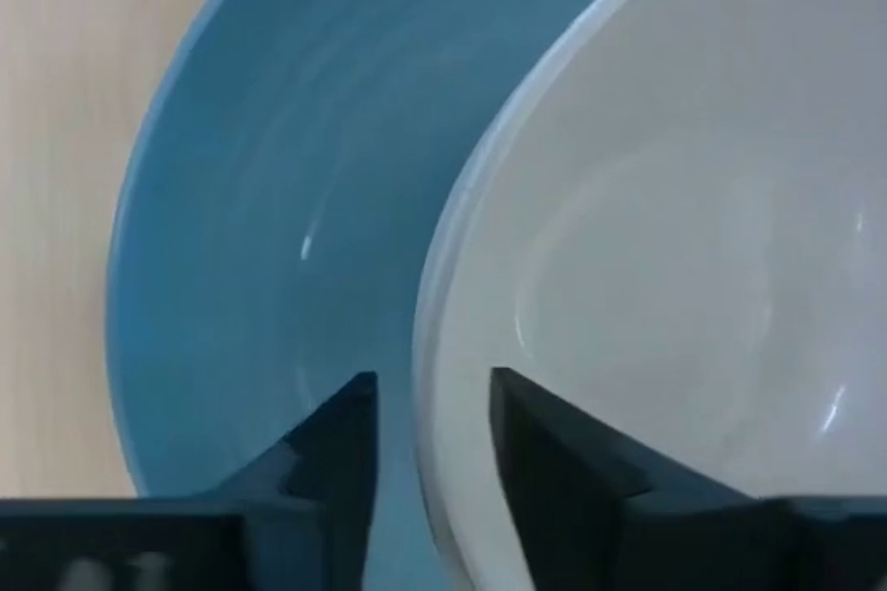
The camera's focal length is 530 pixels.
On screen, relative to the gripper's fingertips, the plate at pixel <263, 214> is higher.
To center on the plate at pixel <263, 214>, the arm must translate left.
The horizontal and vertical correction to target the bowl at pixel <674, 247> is 0.062 m right and 0.023 m up.
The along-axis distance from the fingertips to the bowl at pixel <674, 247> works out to 0.032 m.
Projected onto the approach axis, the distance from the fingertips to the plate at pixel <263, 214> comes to 0.031 m.
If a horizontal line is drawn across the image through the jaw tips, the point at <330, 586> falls below it.
